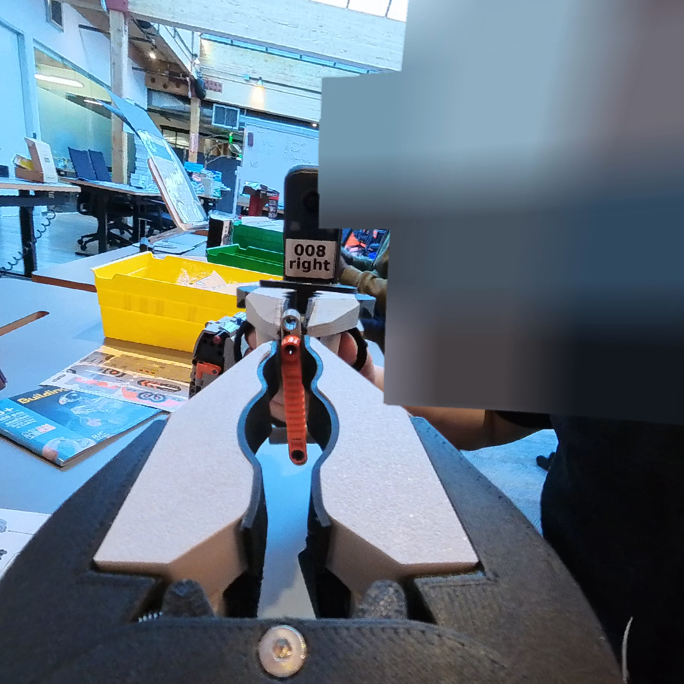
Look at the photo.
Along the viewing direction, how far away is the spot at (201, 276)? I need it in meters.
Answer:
0.708m, roughly.
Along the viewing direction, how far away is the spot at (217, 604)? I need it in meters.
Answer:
0.220m, roughly.
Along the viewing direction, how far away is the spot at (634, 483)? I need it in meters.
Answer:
0.258m, roughly.
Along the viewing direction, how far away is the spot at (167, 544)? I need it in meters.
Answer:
0.061m, roughly.
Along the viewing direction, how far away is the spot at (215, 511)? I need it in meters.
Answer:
0.068m, roughly.
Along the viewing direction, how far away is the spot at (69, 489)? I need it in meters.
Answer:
0.273m, roughly.
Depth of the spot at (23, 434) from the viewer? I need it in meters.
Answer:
It's about 0.308m away.
